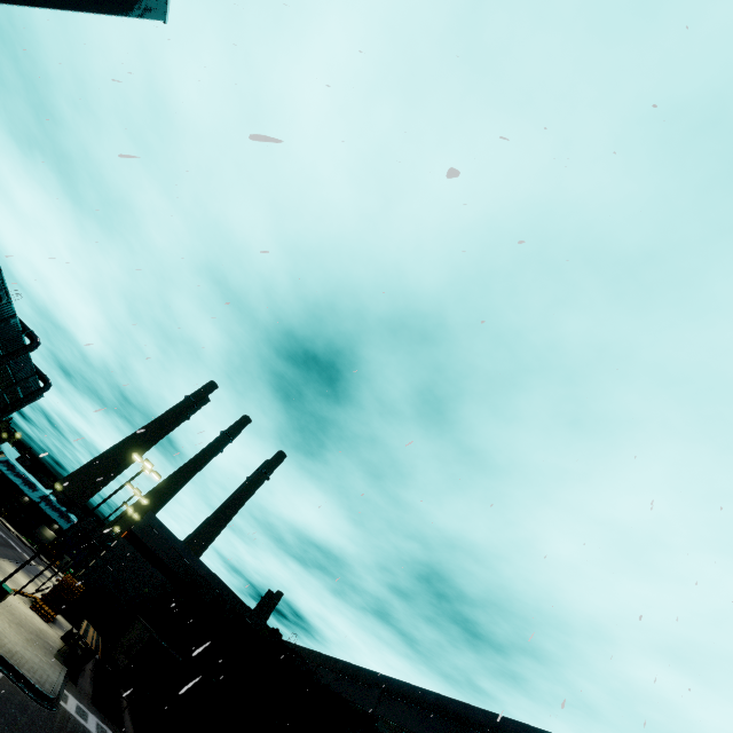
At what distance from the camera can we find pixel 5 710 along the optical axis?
13.0 m

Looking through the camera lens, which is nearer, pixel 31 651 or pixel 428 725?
pixel 31 651

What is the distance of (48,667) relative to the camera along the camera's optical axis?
19.5 meters

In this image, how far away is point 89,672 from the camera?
2719 cm

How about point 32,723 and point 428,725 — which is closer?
point 32,723

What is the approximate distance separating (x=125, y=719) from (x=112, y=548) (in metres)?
19.3

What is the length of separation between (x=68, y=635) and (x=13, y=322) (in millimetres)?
34143

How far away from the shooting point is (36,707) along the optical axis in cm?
1522

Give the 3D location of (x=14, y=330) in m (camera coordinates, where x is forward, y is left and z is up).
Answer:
(42.91, 41.23, 4.22)

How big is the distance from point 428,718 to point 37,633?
83.1 ft

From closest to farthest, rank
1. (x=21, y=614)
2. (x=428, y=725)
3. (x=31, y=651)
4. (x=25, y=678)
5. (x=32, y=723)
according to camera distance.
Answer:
(x=32, y=723) < (x=25, y=678) < (x=31, y=651) < (x=428, y=725) < (x=21, y=614)

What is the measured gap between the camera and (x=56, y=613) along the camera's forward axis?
1163 inches

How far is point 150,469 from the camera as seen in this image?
25062 mm

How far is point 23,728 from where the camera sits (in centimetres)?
1297

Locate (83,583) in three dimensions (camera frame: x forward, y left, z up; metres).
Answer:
(36.94, 28.57, -21.87)

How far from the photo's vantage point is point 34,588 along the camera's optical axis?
3656 centimetres

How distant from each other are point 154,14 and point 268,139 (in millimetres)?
15432

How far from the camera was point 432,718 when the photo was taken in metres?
22.7

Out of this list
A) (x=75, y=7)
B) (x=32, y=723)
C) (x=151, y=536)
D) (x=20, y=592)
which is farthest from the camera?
(x=151, y=536)

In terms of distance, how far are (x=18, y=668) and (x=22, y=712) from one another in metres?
3.14

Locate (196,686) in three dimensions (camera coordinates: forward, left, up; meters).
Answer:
(24.52, 11.38, -21.41)

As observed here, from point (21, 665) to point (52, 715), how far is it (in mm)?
2695

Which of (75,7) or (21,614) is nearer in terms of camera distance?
(75,7)
